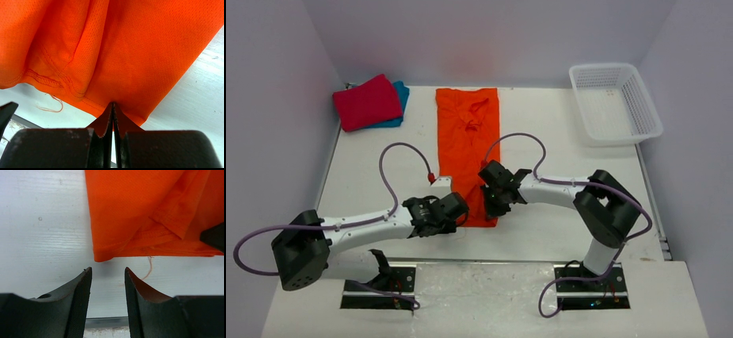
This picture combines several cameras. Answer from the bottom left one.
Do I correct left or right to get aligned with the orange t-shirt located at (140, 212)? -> Right, no doubt.
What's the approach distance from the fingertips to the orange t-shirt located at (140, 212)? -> About 1.3 inches along the axis.
